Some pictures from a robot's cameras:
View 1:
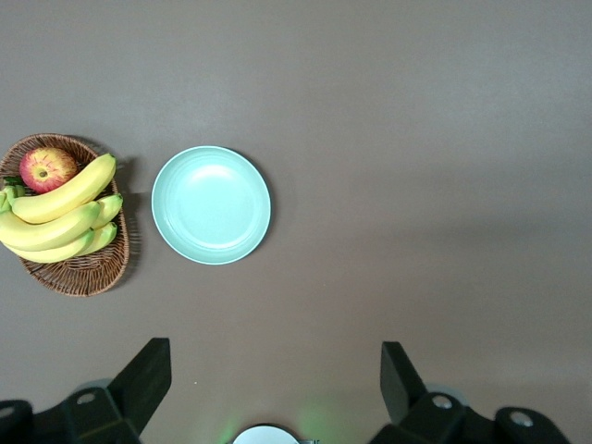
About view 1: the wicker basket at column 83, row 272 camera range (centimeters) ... 64
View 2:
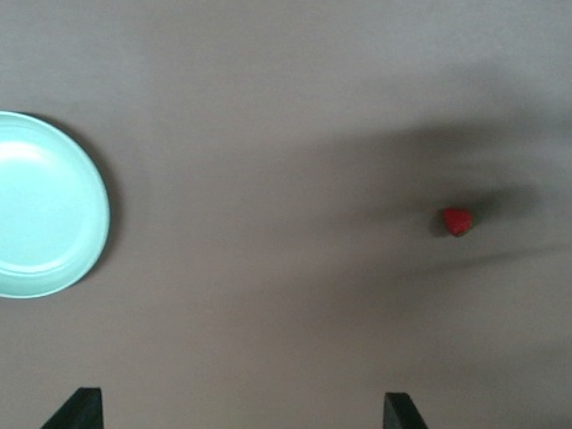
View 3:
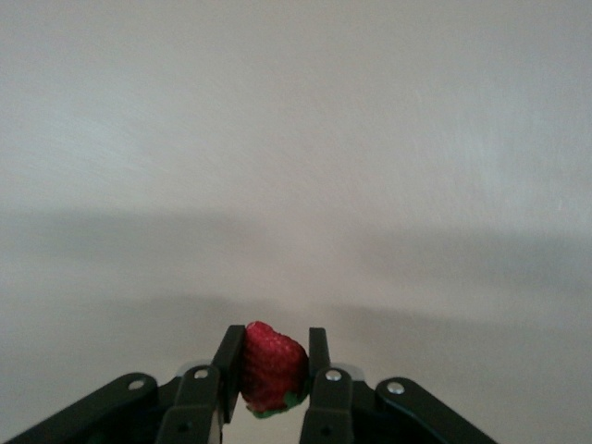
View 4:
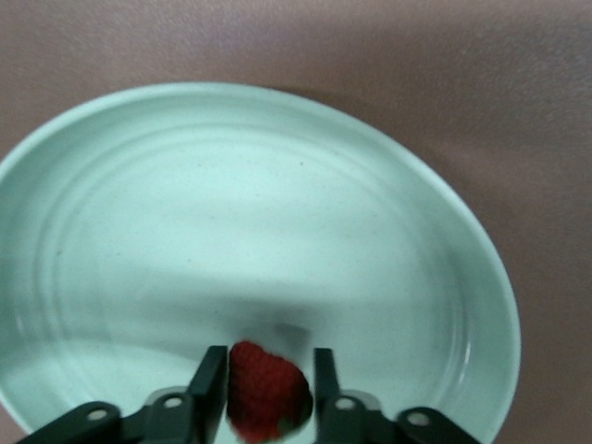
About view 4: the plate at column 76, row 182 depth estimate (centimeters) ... 14
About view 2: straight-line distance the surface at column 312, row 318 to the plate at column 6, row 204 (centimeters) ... 37
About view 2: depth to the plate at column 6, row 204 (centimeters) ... 51
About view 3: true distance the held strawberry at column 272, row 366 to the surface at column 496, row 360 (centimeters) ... 17
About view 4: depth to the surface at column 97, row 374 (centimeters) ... 18
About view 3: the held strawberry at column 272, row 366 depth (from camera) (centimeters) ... 14
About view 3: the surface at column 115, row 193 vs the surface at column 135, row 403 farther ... surface at column 115, row 193
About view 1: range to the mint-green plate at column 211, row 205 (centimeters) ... 61
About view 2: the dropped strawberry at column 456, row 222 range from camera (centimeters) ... 54
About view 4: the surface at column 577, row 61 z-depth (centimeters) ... 12
